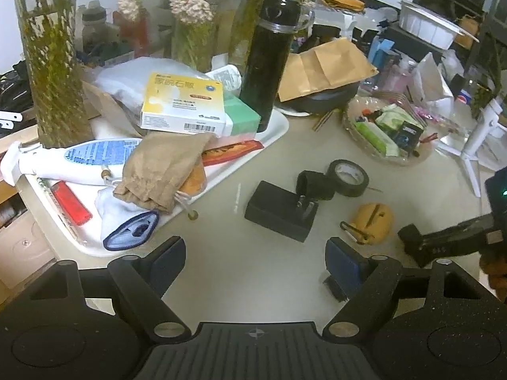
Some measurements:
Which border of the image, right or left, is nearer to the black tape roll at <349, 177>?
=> right
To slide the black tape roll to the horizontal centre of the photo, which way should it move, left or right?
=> left
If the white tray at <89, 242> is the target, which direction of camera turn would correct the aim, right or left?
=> left
